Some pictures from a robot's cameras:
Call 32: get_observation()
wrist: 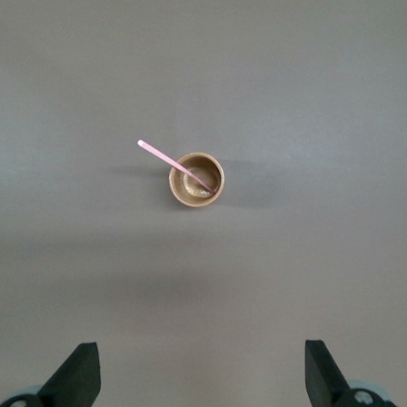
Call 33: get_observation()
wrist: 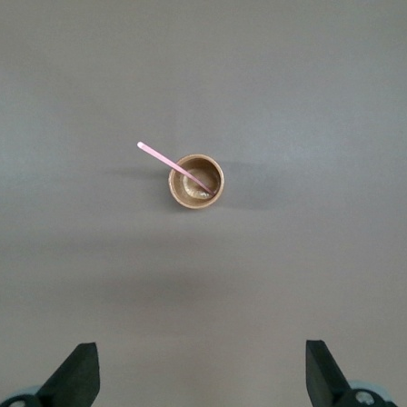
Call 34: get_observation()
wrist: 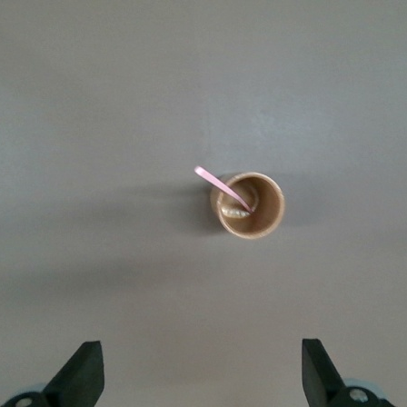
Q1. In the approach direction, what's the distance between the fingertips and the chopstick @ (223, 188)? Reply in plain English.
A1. Ignoring sideways offset, the chopstick @ (223, 188) is ahead of the fingertips along the gripper's axis by 24.5 cm.

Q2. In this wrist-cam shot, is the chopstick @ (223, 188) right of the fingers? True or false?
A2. true

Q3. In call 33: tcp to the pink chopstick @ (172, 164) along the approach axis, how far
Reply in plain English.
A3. Along where the gripper points, the separation between its tips and the pink chopstick @ (172, 164) is 34.6 cm.

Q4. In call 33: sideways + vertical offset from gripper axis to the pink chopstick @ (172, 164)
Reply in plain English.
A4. Pointing the fingers straight at the pink chopstick @ (172, 164) calls for a shift of 6.1 cm left and 9.9 cm up.

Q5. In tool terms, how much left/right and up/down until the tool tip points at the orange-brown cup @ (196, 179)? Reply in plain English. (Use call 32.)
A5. To aim the arm at the orange-brown cup @ (196, 179), jog it 3.2 cm left and 7.7 cm up.

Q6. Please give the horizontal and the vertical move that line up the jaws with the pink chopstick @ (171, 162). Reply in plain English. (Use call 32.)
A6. Lining up the fingers on the pink chopstick @ (171, 162) means moving them 6.2 cm left and 10.0 cm up.

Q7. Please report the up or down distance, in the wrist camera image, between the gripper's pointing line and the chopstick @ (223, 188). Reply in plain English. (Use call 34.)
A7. In gripper coordinates, the vertical delta from the gripper's pointing axis to the chopstick @ (223, 188) is 6.7 cm up.

